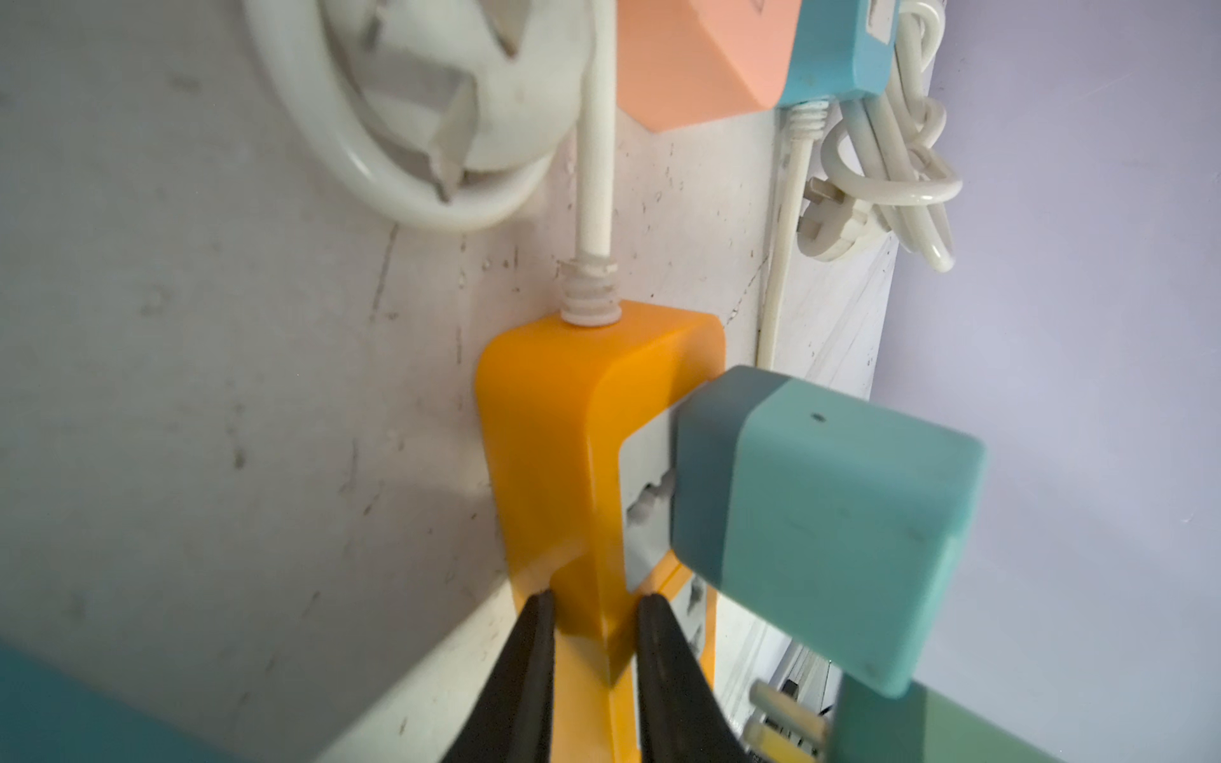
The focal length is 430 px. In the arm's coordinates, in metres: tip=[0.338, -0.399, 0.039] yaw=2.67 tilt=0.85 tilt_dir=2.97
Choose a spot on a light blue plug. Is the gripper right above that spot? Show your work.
Light blue plug: pixel (825, 502)
Where the gripper would land: (601, 617)
Offset right in the picture ≈ 0.012 m
Offset up in the picture ≈ 0.036 m
Picture right, in the arm's axes = (cos(yaw), sin(yaw)) = (cos(2.67), sin(2.67)) = (-0.891, 0.454)
Picture up, in the arm's axes = (-sin(yaw), cos(yaw)) = (-0.454, -0.891)
Move = offset right × picture right + offset up × picture up = 0.012 × (-0.891, 0.454) + 0.036 × (-0.454, -0.891) = (-0.027, -0.027) m
New position = tip + move = (0.338, -0.399) + (-0.027, -0.027) = (0.311, -0.426) m
Length of the move = √((-0.027)² + (-0.027)²) = 0.038 m
Lined up (within 0.02 m)? 0.038 ≥ 0.02, so no
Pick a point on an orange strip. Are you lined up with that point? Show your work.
Orange strip: pixel (548, 409)
Where the gripper would land: (601, 617)
Offset right in the picture ≈ -0.014 m
Offset up in the picture ≈ 0.050 m
Picture right, in the arm's axes = (cos(yaw), sin(yaw)) = (cos(2.67), sin(2.67)) = (-0.891, 0.454)
Picture up, in the arm's axes = (-sin(yaw), cos(yaw)) = (-0.454, -0.891)
Move = offset right × picture right + offset up × picture up = -0.014 × (-0.891, 0.454) + 0.050 × (-0.454, -0.891) = (-0.010, -0.051) m
New position = tip + move = (0.338, -0.399) + (-0.010, -0.051) = (0.328, -0.450) m
Length of the move = √((-0.010)² + (-0.051)²) = 0.052 m
Lined up (within 0.02 m)? 0.052 ≥ 0.02, so no
